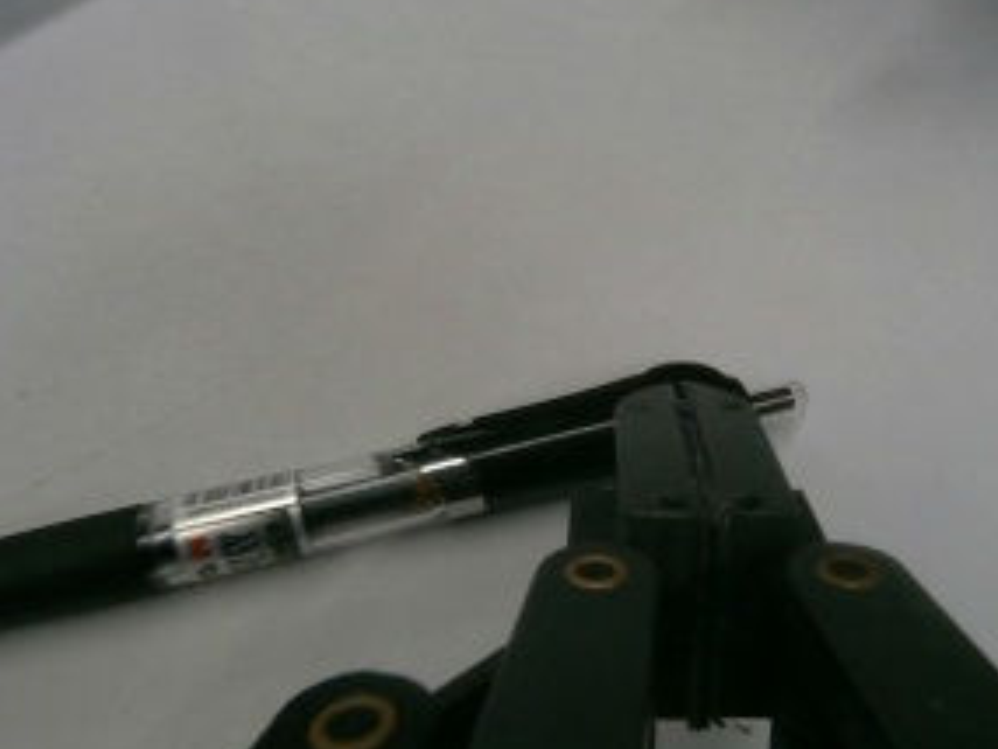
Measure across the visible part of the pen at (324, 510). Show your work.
Physical size ≈ 1.1 cm
Edges: (314, 468), (334, 546)
Size in the image = √((334 − 314)² + (546 − 468)²) = 81 px
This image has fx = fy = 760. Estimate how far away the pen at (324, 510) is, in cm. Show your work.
Distance = focal length × physical size ÷ size in the image = 760 × 1.1 ÷ 81 = 10.3 cm
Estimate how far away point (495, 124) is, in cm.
15.2
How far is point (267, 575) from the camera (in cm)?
10.5
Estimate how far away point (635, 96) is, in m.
0.162
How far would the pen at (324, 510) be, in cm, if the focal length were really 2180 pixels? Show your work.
Distance = focal length × physical size ÷ size in the image = 2180 × 1.1 ÷ 81 = 29.6 cm
